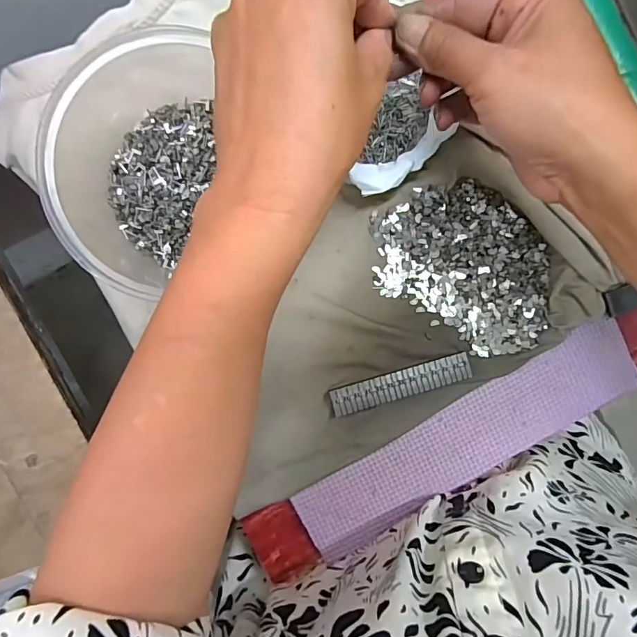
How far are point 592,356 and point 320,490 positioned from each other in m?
0.22

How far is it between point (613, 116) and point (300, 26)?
131mm

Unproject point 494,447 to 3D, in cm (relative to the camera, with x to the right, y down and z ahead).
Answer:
(12.9, 9.4, 32.3)

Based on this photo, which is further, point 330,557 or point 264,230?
point 330,557

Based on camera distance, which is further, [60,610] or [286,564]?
[286,564]

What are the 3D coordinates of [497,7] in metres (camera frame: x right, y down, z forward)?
(0.080, -0.138, 0.194)

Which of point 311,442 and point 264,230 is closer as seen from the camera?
point 264,230

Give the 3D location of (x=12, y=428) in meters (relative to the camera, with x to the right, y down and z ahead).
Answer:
(-0.190, 0.068, 0.279)

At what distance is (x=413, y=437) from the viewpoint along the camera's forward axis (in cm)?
31.8

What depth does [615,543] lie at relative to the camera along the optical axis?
0.785 feet

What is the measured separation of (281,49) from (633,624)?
0.26 metres

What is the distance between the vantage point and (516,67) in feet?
0.59

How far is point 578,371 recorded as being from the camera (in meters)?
0.32

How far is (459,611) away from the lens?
20.3 cm

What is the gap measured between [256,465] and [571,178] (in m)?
0.25

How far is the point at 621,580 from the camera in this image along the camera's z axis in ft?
0.65

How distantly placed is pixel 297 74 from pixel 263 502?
10.54 inches

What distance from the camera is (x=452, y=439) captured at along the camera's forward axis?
32.0 cm

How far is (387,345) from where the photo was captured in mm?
312

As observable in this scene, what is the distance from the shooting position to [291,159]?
15.4cm

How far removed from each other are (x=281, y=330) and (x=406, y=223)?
0.376 ft
